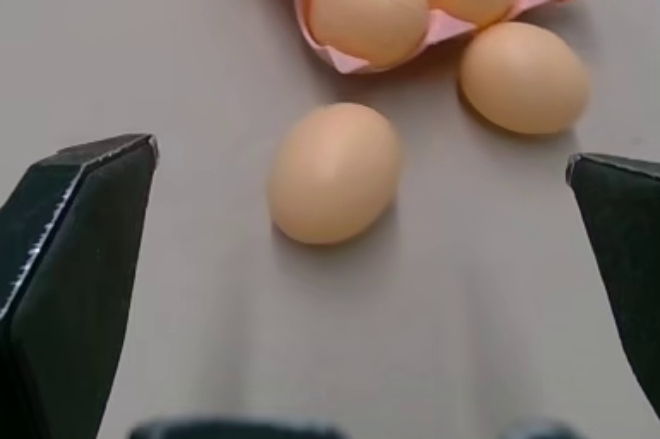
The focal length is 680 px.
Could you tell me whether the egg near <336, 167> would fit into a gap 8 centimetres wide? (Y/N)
Y

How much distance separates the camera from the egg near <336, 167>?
20.2 centimetres

